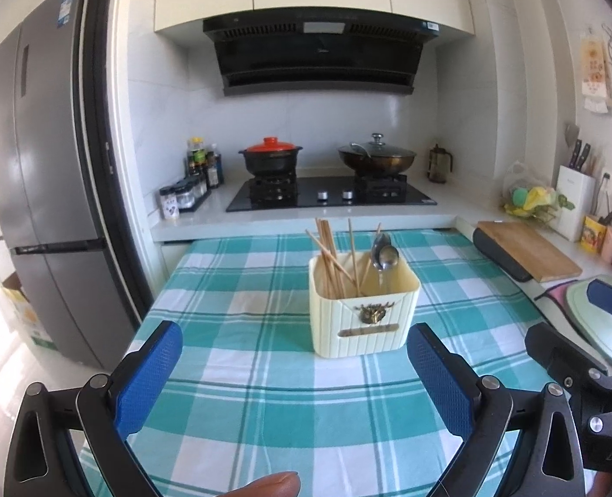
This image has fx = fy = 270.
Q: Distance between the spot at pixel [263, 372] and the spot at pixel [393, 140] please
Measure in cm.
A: 124.8
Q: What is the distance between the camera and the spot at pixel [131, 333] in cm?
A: 91.5
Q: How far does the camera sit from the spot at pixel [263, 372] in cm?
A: 38.9
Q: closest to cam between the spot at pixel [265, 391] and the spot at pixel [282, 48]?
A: spot at pixel [265, 391]
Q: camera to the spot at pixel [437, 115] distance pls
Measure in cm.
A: 117.7
